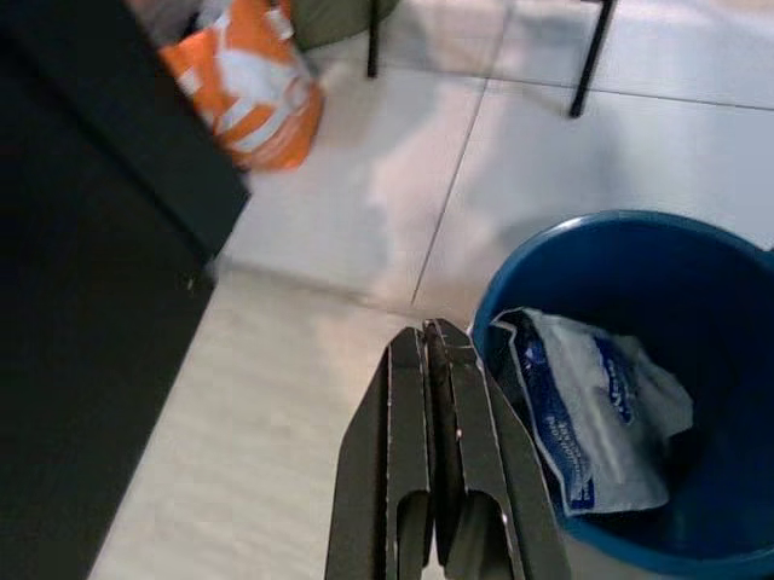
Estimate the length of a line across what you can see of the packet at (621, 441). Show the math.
True size ≈ 18.3 cm
Opposite edges: (579, 322), (645, 509)
Apparent size = √((645 - 579)² + (509 - 322)²) = 198 px
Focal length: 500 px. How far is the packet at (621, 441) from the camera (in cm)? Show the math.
Distance from the camera = focal length × true size / apparent size = 500 × 18.3 / 198 = 46.2 cm
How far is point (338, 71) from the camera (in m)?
1.015
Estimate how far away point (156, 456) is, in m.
0.727
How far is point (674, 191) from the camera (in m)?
0.796
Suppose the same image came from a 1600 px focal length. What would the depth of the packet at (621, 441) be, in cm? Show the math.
Distance from the camera = focal length × true size / apparent size = 1600 × 18.3 / 198 = 147.9 cm
